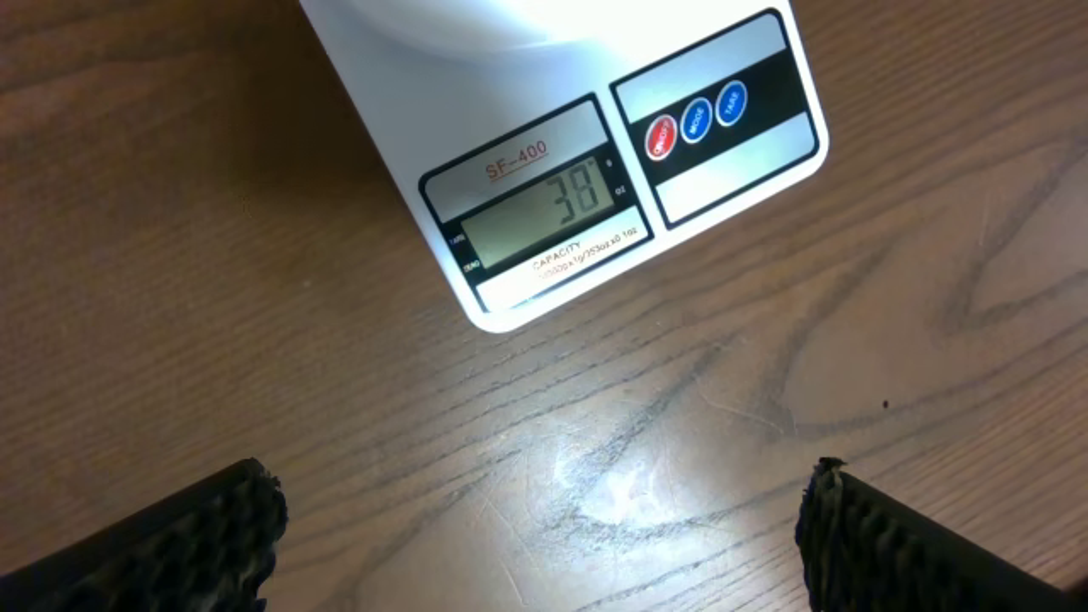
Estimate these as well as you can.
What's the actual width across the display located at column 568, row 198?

2 cm

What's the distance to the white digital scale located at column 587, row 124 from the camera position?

19 cm

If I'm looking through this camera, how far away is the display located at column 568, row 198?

19 cm

